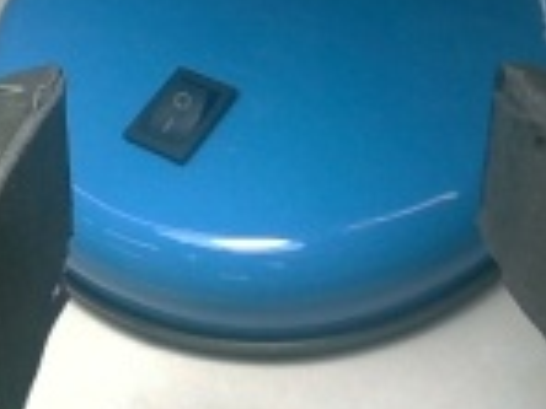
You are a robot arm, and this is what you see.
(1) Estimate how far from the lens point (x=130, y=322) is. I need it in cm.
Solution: 16.2 cm.
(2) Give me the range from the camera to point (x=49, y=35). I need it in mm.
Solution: 177 mm.
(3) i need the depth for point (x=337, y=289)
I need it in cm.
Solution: 14.7 cm.
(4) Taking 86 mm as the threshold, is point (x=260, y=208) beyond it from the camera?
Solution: Yes.
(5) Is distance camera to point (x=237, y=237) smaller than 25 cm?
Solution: Yes.
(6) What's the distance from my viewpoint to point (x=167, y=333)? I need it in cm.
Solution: 16.1 cm.
